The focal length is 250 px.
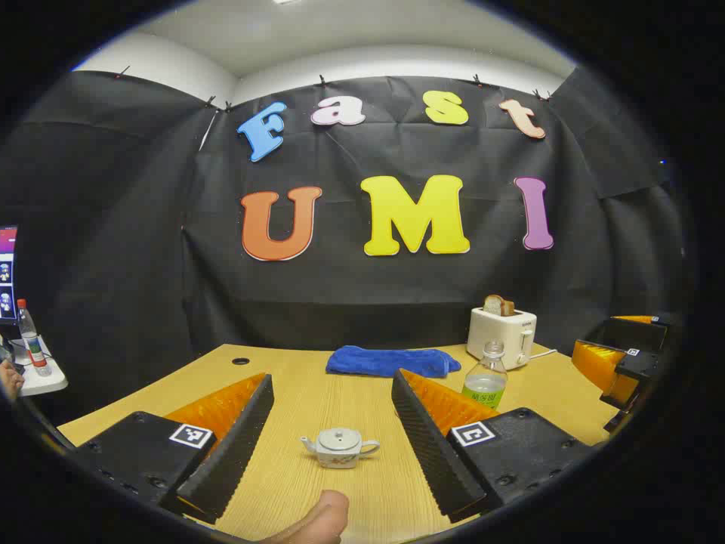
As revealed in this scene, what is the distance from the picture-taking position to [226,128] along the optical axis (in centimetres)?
85.5

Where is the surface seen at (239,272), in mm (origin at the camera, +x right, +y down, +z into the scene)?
(-420, 1, 749)

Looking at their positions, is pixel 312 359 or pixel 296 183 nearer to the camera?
pixel 312 359

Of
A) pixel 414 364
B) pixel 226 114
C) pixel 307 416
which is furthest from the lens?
pixel 226 114

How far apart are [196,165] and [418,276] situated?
1.069 meters

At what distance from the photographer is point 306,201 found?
77.6 centimetres

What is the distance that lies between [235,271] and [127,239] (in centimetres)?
43.6

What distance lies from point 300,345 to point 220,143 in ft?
3.487

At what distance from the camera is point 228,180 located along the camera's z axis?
2.655 ft

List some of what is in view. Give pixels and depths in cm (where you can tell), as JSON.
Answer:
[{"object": "wooden bench", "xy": [301, 384], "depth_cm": 48.6}, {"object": "blue towel", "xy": [393, 360], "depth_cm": 57.9}, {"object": "small white teapot", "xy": [340, 446], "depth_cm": 19.9}, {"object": "white toaster", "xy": [502, 335], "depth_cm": 50.0}, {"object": "water bottle", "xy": [485, 377]}]

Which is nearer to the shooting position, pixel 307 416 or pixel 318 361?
pixel 307 416

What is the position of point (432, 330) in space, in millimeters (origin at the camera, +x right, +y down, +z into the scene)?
(222, 204, 715)

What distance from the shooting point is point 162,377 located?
0.569 meters

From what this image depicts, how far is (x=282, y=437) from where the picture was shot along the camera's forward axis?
0.931 ft

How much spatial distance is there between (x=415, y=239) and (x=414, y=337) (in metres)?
0.338

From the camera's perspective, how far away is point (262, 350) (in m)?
0.677

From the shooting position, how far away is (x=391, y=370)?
54.3cm

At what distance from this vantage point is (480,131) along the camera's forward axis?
73.7 cm
